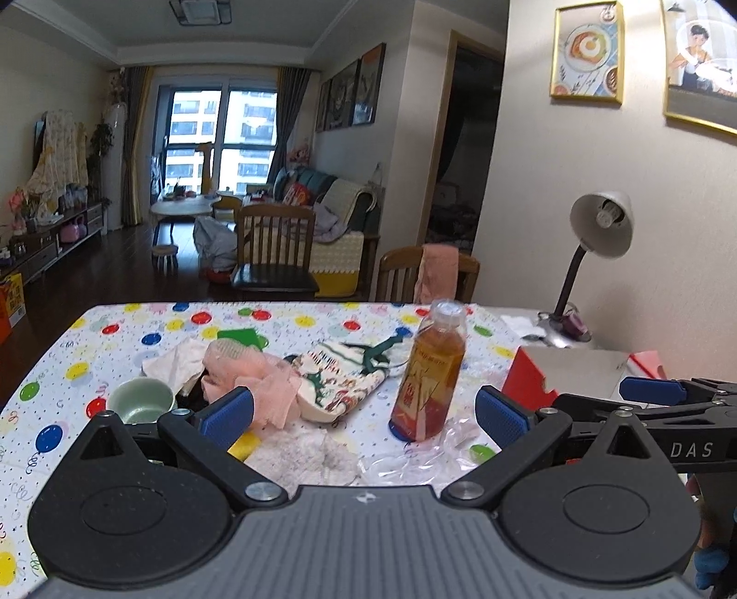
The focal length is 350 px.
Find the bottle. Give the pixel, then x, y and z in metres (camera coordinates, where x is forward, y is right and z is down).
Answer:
(428, 368), at (0.381, 0.072, 0.071)

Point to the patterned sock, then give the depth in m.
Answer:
(341,382), 0.500 m

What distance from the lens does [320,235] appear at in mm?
1983

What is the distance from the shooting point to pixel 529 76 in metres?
0.94

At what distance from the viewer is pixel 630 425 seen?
0.228ft

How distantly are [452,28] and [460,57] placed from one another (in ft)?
1.39

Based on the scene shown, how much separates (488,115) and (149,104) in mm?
4319

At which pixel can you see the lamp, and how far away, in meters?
(599, 226), 0.548 meters

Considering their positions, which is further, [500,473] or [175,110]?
[175,110]

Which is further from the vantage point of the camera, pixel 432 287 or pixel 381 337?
pixel 432 287

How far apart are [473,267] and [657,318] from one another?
762mm

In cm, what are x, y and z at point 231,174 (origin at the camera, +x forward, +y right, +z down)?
(432.8, -186.3, -183.6)

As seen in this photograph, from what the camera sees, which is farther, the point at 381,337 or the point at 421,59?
the point at 421,59

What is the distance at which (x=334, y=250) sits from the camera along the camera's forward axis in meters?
2.04

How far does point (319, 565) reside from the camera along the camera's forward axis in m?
0.04

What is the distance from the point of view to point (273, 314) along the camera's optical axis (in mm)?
686

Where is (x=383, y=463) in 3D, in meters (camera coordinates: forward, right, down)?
(0.381, 0.023, 0.188)

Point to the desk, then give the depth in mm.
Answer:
(137,317), 585 mm

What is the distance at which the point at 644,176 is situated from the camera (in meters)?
0.62

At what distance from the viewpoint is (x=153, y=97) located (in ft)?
11.04

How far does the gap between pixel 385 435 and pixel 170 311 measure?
0.50 meters
